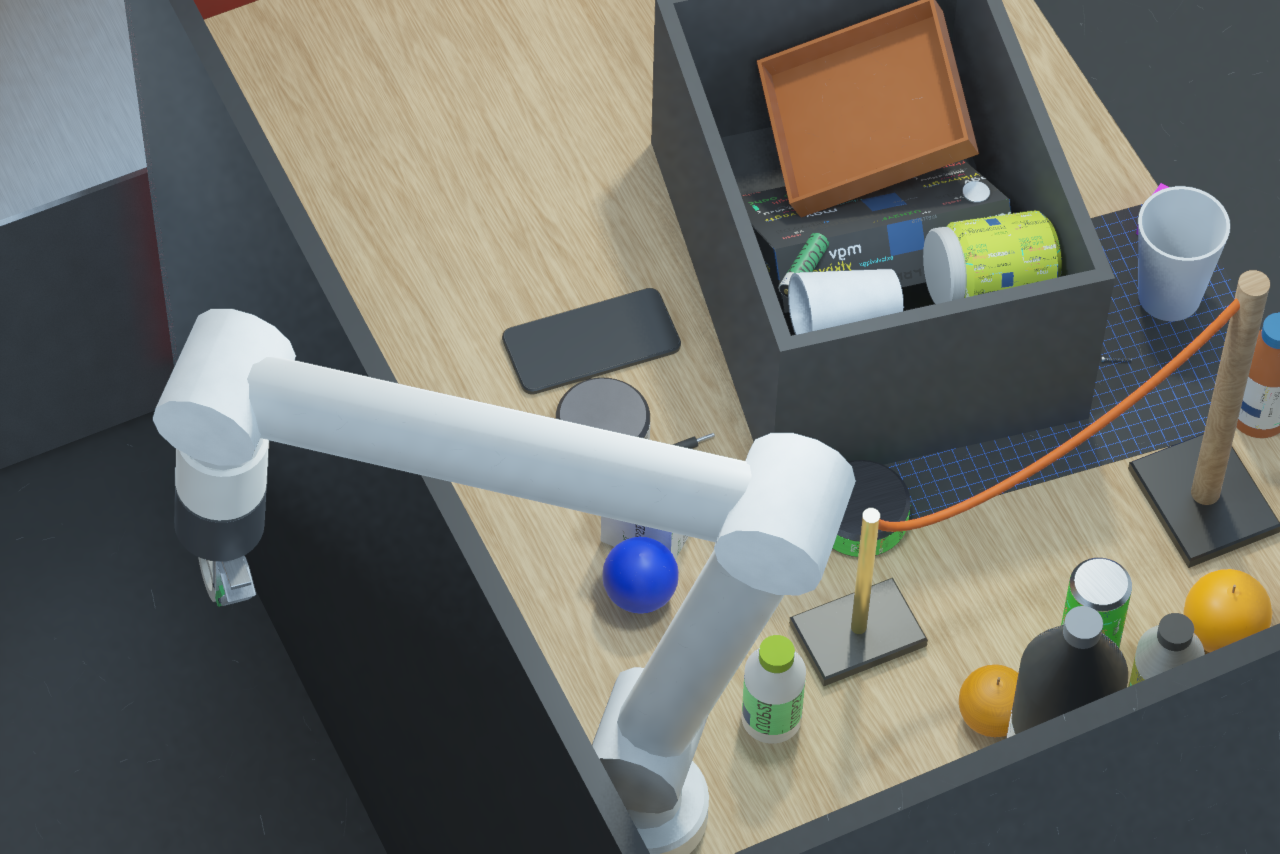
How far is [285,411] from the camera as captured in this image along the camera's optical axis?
10.697 feet

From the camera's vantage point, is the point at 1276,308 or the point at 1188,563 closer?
the point at 1188,563

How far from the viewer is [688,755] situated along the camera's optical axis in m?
3.53

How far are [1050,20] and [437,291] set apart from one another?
135.8cm

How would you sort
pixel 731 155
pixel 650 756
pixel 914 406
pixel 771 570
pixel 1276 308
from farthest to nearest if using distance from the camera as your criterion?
1. pixel 1276 308
2. pixel 731 155
3. pixel 914 406
4. pixel 650 756
5. pixel 771 570

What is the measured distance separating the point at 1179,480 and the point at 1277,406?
0.359ft

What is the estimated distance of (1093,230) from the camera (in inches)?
146.75

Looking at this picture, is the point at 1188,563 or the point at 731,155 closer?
the point at 1188,563

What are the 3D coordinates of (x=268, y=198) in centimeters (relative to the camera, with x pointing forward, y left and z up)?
(377.3, 32.6, 20.0)

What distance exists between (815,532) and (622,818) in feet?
1.25

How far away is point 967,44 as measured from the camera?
3.97 m

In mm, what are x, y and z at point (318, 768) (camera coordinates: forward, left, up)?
(4516, 337, -358)

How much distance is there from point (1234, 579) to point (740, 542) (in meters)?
0.71

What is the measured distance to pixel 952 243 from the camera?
3.75 meters

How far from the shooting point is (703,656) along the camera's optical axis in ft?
10.96

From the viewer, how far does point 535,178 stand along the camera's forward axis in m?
4.02

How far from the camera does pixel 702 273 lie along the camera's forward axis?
393.2cm
